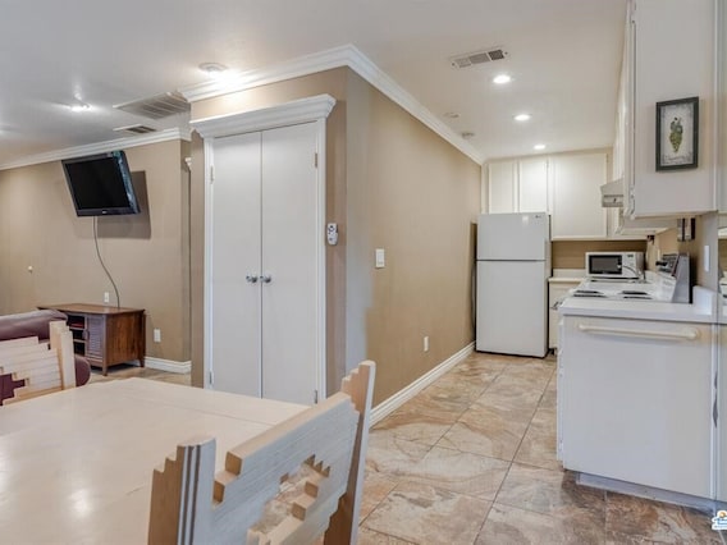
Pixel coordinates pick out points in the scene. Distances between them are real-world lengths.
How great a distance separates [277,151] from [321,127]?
1.27 ft

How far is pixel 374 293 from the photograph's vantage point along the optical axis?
10.3 ft

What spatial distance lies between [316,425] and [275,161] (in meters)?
2.62

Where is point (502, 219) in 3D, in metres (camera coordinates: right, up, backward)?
(1.62, 0.62, -5.19)

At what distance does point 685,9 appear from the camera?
2.01m

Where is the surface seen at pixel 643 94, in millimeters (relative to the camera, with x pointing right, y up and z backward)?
(1341, 856, -2121)

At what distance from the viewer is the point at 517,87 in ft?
11.1

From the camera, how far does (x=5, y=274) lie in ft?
19.5

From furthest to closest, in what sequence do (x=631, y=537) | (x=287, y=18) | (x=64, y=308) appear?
(x=64, y=308) > (x=287, y=18) > (x=631, y=537)

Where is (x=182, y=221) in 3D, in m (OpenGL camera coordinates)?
(-1.83, 0.51, -4.54)

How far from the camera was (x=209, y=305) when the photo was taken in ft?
11.0

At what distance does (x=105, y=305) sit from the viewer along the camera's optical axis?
5.03m

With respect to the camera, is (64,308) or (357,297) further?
(64,308)

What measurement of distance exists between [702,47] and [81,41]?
129 inches

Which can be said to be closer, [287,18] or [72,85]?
[287,18]

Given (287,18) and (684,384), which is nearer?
(684,384)

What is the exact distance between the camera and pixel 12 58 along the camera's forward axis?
113 inches

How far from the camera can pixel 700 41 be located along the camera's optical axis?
78.4 inches

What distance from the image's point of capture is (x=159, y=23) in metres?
2.43

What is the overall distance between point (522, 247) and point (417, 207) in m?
1.87

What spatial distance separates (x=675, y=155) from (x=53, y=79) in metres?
3.96

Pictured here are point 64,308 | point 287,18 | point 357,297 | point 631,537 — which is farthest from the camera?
point 64,308

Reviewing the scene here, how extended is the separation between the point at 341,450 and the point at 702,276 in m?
2.53
